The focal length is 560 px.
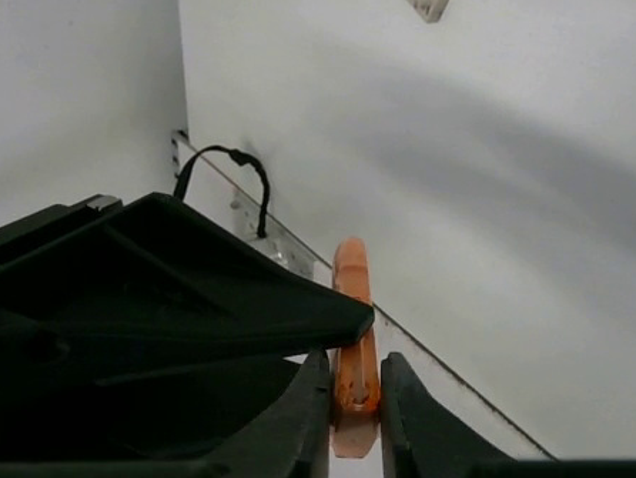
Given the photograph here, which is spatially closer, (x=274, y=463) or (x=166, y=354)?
(x=274, y=463)

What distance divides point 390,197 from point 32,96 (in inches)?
23.19

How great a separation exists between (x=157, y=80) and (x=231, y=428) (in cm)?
82.8

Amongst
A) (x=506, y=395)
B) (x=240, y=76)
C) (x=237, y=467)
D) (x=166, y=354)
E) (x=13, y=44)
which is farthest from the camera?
(x=13, y=44)

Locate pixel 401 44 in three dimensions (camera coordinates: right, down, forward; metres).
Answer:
(0.065, -0.149, 0.438)

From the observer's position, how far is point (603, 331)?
33.5cm

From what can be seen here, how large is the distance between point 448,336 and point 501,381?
6.1 cm

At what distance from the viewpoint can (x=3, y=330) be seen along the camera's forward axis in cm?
12.9

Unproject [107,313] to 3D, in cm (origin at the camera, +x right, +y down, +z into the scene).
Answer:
(-5.5, 2.0, 15.3)

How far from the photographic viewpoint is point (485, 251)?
0.408 meters

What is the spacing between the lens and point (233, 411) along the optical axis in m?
0.167

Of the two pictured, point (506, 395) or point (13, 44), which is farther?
point (13, 44)

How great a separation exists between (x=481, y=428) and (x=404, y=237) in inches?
6.87

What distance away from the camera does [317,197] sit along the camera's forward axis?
0.599m

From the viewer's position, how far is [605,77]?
0.302 meters

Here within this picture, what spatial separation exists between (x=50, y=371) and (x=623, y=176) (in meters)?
0.297

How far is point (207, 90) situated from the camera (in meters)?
0.778

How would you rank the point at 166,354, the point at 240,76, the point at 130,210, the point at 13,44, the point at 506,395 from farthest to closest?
the point at 13,44 > the point at 240,76 > the point at 506,395 > the point at 130,210 > the point at 166,354

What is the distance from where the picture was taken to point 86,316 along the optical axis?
0.499 ft

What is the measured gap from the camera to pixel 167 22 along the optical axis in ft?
2.854

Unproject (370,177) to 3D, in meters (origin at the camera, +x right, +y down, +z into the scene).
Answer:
(0.048, -0.055, 0.509)
